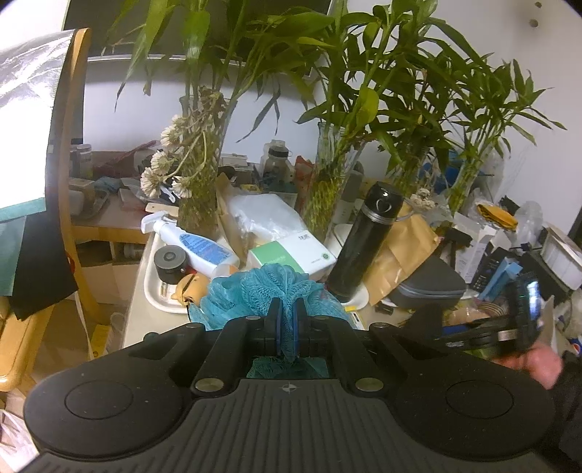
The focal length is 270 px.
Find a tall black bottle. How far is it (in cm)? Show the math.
Location: (367, 244)
Opposite edges: (347, 235), (378, 250)
Size in pixels = sqrt((378 - 347)^2 + (250 - 235)^2) = 34 px
True size ≈ 6.2 cm
Depth = focal length * true size / size in pixels = 270 * 6.2 / 34 = 49.2 cm
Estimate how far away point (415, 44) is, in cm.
35.9
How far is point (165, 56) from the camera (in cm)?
33.0
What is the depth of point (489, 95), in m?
0.514
